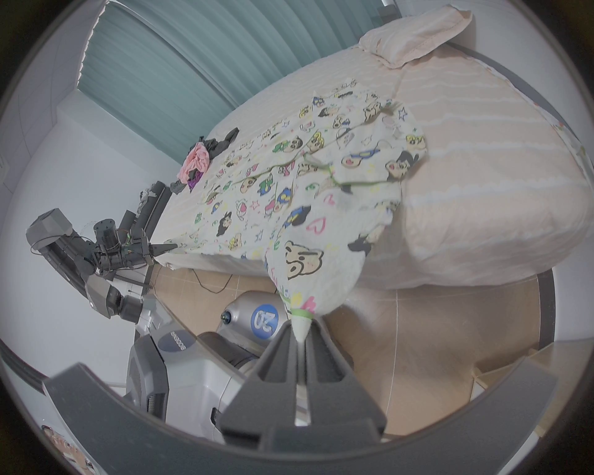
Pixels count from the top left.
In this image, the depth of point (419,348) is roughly 35.9 cm.
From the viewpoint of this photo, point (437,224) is 15.4 cm away.
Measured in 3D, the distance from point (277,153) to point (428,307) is 63.3 cm.
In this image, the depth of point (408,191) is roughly 18.1 cm.
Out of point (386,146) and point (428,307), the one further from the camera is point (428,307).
